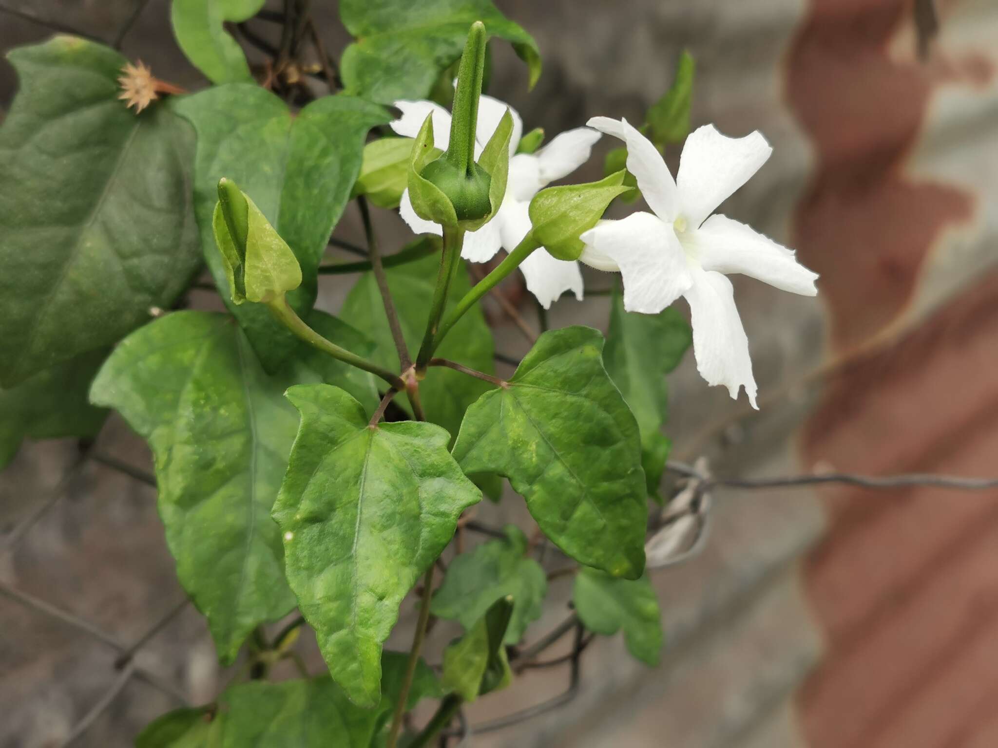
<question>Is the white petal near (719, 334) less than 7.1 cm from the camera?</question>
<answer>No</answer>
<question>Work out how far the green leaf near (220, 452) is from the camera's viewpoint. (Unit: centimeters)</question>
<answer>Depth: 18.0 cm.</answer>
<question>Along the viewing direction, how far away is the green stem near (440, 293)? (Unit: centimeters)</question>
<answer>It's roughly 17.1 cm from the lens.</answer>
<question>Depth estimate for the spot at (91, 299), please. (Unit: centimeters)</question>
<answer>Roughly 18.8 cm from the viewpoint.</answer>
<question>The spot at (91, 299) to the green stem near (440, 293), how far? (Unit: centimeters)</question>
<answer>Approximately 6.0 cm.</answer>
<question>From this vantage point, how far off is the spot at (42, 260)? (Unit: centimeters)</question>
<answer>Close to 18.4 cm.</answer>
